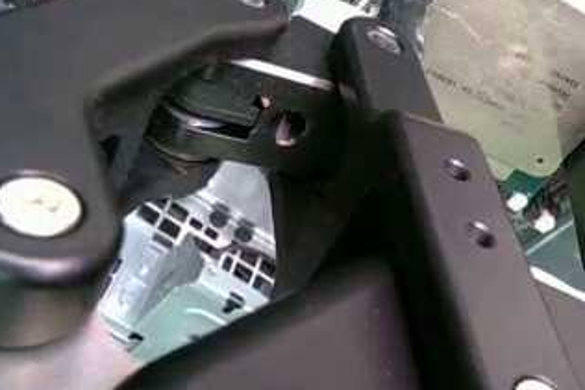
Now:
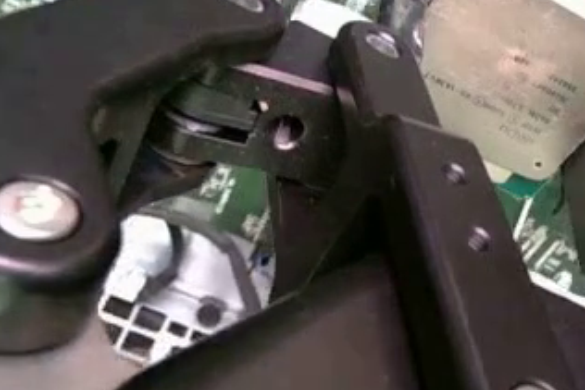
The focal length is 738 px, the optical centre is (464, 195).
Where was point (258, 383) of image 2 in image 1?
on the gripper
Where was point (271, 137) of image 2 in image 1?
on the gripper
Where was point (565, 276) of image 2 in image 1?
hidden
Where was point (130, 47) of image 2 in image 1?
on the gripper
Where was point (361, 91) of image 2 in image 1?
on the gripper
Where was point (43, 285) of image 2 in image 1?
on the gripper
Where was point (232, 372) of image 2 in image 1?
on the gripper
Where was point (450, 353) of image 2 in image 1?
on the gripper
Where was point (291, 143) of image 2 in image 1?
on the gripper
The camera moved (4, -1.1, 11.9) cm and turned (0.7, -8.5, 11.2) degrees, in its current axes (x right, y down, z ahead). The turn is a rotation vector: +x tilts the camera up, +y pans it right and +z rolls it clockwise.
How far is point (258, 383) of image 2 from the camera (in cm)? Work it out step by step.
In image 1: it moves with the camera, so can't triangulate
Estimated depth ≈ 6.3 cm
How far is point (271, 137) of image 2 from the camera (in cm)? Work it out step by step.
In image 1: it moves with the camera, so can't triangulate
Estimated depth ≈ 10.8 cm
